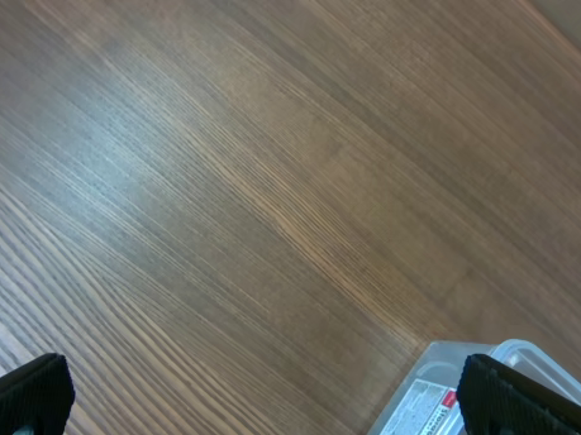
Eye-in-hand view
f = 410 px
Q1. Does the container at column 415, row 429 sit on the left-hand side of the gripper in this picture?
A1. No

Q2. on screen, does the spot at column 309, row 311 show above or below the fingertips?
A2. Above.

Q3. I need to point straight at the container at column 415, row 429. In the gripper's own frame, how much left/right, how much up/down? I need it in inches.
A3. Right by 4.0 inches, then down by 6.9 inches.

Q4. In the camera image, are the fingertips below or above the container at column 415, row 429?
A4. Above.

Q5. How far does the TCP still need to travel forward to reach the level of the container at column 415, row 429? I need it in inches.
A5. 4.7 inches.

